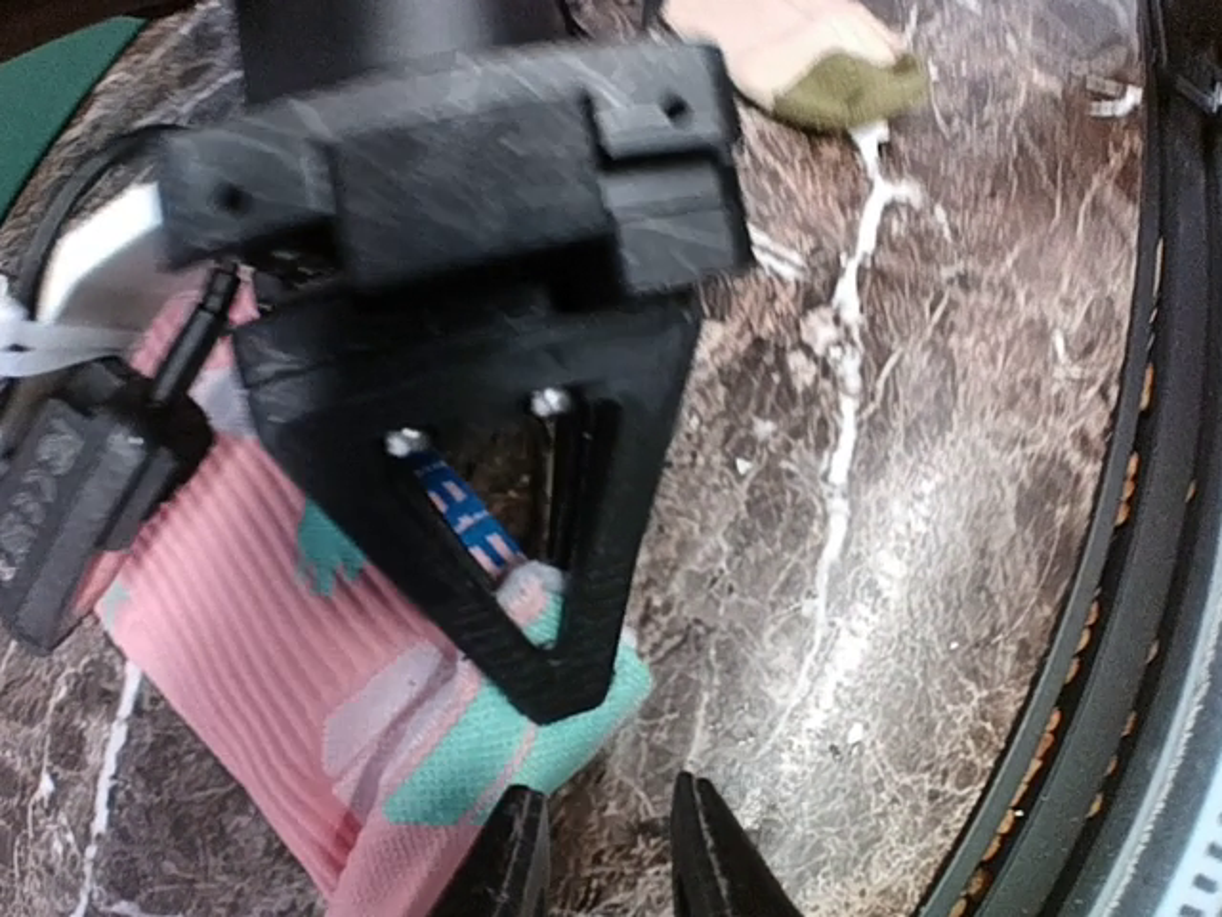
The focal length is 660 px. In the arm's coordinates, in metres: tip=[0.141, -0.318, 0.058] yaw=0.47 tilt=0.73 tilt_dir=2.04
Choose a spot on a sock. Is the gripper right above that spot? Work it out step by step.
Sock: pixel (821, 65)
Going straight down, the gripper lands at: (607, 760)
Offset right in the picture ~ 0.079 m
Offset up in the picture ~ 0.206 m
Picture right, in the arm's axes = (cos(yaw), sin(yaw)) = (cos(0.47), sin(0.47)) = (0.892, 0.453)
Picture up, in the arm's axes = (-sin(yaw), cos(yaw)) = (-0.453, 0.892)
Move = offset right * picture right + offset up * picture up = 0.079 * (0.892, 0.453) + 0.206 * (-0.453, 0.892) = (-0.023, 0.220) m
Target = tip + move = (0.141, -0.318) + (-0.023, 0.220) = (0.118, -0.098) m
Length of the move = sqrt((-0.023)**2 + 0.220**2) = 0.221 m
Lined up (within 0.02 m)? 0.221 >= 0.02, so no
